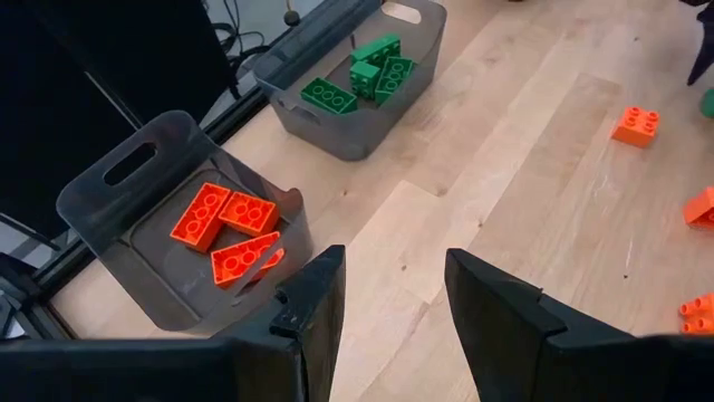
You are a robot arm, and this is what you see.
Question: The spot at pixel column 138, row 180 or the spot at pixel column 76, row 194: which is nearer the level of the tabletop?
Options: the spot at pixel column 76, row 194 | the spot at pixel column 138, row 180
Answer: the spot at pixel column 138, row 180

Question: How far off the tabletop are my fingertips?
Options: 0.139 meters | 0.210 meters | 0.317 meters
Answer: 0.210 meters

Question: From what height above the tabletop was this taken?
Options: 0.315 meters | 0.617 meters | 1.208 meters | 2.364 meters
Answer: 0.315 meters

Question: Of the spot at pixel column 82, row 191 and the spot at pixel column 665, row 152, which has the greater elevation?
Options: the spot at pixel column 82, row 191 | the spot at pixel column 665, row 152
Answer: the spot at pixel column 82, row 191

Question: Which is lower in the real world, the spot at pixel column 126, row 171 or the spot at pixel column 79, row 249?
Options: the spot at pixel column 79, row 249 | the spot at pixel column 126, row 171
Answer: the spot at pixel column 79, row 249

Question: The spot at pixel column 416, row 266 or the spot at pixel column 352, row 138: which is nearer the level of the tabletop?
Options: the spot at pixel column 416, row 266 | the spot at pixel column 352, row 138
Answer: the spot at pixel column 416, row 266

